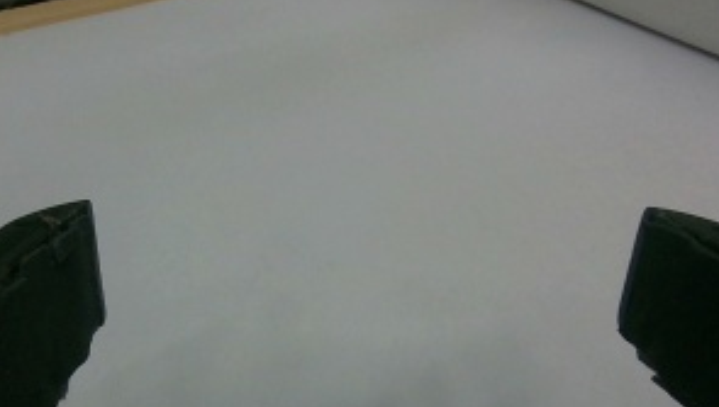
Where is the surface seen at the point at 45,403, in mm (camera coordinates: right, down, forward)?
(-44, 28, 70)

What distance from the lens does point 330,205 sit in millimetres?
234

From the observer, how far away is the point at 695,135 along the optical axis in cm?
29.4

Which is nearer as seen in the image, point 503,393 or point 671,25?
point 503,393

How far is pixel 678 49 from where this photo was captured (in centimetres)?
36.5

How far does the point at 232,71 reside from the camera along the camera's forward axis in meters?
0.31

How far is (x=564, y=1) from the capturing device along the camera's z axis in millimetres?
417

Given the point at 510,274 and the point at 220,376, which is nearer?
the point at 220,376

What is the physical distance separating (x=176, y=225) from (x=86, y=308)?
0.14 metres

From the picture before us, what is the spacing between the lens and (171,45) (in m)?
0.34

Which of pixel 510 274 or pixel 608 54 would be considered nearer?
pixel 510 274

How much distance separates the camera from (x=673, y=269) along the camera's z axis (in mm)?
84

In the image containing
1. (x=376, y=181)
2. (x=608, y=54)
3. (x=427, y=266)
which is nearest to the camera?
(x=427, y=266)

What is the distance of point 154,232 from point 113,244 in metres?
0.02

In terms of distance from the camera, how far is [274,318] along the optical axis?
0.19 metres

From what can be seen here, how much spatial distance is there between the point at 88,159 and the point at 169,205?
2.21 inches

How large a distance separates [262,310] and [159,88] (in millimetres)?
169

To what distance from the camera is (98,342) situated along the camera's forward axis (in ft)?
0.57

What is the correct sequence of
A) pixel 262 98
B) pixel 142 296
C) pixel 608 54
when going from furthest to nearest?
pixel 608 54 > pixel 262 98 > pixel 142 296

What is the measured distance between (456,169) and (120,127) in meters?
0.17

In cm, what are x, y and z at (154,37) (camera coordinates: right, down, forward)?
(-13.8, -11.1, 34.3)

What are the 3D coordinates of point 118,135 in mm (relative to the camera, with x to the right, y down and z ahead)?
(-124, -35, 261)

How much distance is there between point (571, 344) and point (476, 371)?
3.7cm
